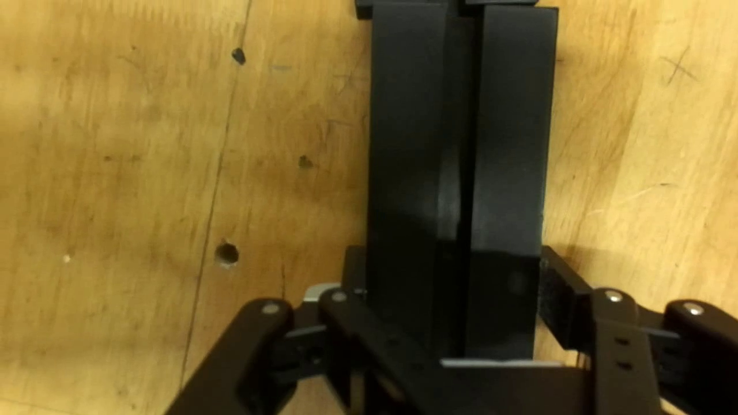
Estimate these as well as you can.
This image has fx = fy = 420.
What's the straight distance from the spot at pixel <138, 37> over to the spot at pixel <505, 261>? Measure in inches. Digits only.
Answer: 6.4
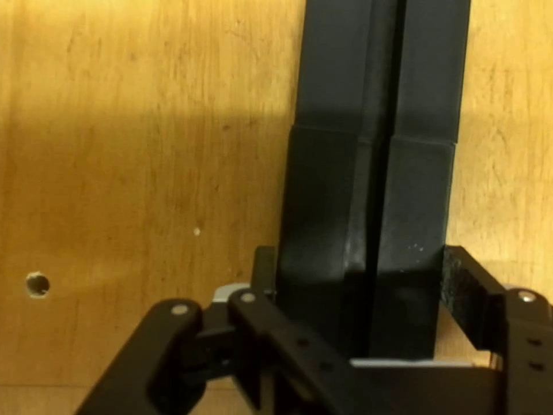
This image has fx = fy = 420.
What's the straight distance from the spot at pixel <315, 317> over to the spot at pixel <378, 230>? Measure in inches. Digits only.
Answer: 1.6
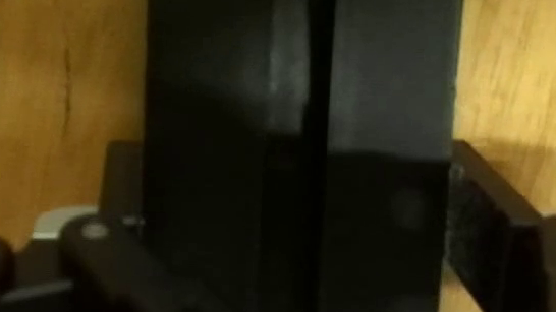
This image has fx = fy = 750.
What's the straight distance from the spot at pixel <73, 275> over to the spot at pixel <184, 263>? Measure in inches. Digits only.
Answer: 1.8
